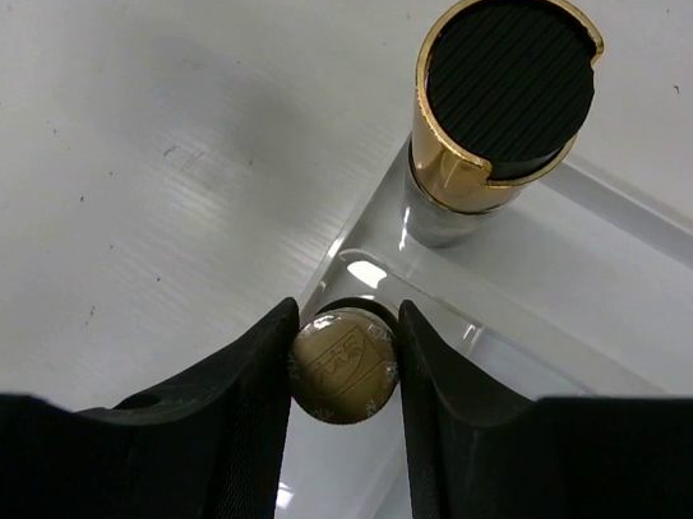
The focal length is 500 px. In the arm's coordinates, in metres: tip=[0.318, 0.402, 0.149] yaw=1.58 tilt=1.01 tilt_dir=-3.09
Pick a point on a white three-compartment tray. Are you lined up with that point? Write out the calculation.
White three-compartment tray: pixel (578, 292)
Spot straight below the gripper: (347, 311)
Offset right in the image ≈ 0.111 m
Offset up in the image ≈ 0.011 m
Image right, in the arm's axes = (cos(yaw), sin(yaw)) = (cos(1.58), sin(1.58)) = (-0.009, 1.000)
Image up, in the arm's axes = (-sin(yaw), cos(yaw)) = (-1.000, -0.009)
Move = offset right × image right + offset up × image up = 0.111 × (-0.009, 1.000) + 0.011 × (-1.000, -0.009) = (-0.012, 0.111) m
New position = tip + move = (0.318, 0.402) + (-0.012, 0.111) = (0.306, 0.513) m
Length of the move = √((-0.012)² + 0.111²) = 0.112 m
Lined up (within 0.02 m)? 0.112 ≥ 0.02, so no
